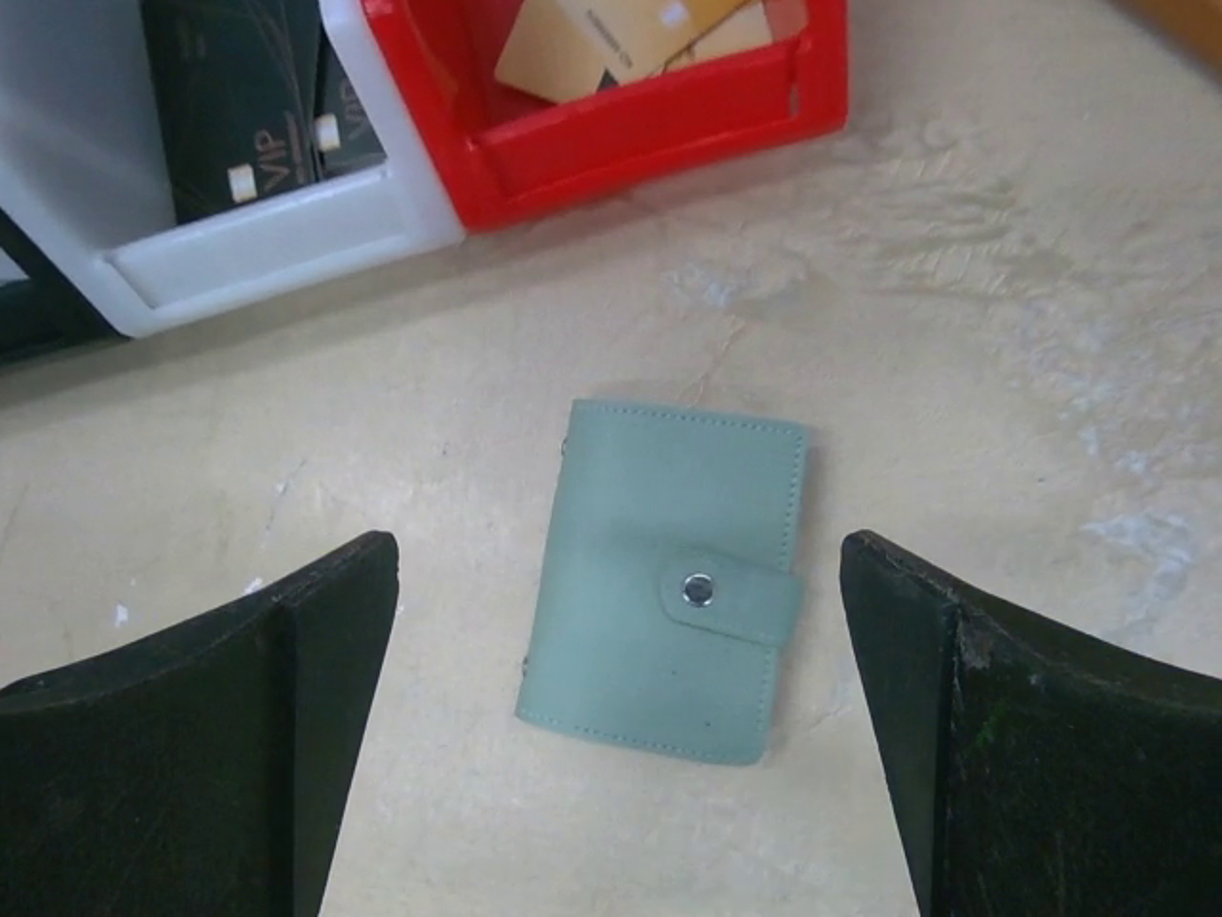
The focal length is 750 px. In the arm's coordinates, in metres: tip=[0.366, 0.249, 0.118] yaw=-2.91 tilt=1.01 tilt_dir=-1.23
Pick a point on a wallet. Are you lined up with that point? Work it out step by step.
Wallet: pixel (669, 610)
Going straight down, the gripper lands at: (670, 547)
Offset right in the image ≈ 0.001 m
Offset up in the image ≈ -0.020 m
Image right, in the arm's axes = (cos(yaw), sin(yaw)) = (cos(-2.91), sin(-2.91)) = (-0.973, -0.230)
Image up, in the arm's axes = (-sin(yaw), cos(yaw)) = (0.230, -0.973)
Move = offset right × image right + offset up × image up = 0.001 × (-0.973, -0.230) + (-0.020) × (0.230, -0.973) = (-0.006, 0.019) m
Goal = tip + move = (0.366, 0.249) + (-0.006, 0.019) = (0.360, 0.268) m
Length of the move = √((-0.006)² + 0.019²) = 0.01992 m
Lined up (within 0.02 m)? 0.01992 < 0.02, so yes
